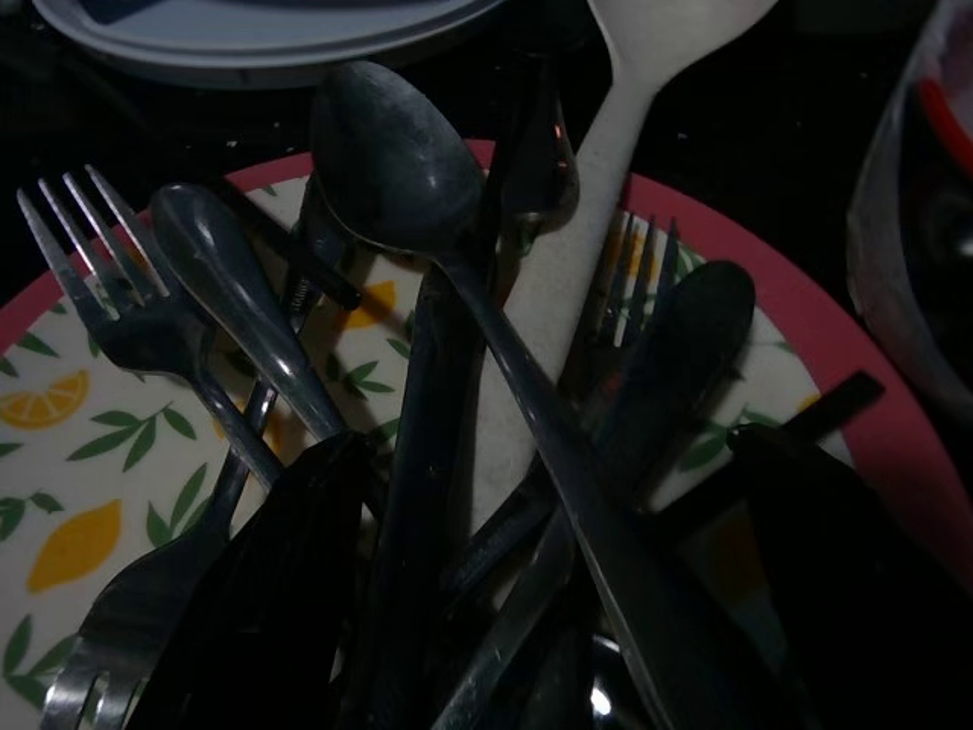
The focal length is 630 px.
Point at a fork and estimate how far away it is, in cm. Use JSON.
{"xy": [157, 330], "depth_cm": 13.5}
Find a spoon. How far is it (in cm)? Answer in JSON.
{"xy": [654, 37], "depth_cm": 19.6}
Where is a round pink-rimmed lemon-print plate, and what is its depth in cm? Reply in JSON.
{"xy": [113, 455], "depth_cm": 12.8}
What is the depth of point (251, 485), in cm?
12.0
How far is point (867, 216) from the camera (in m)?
0.138
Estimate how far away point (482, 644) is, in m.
0.089
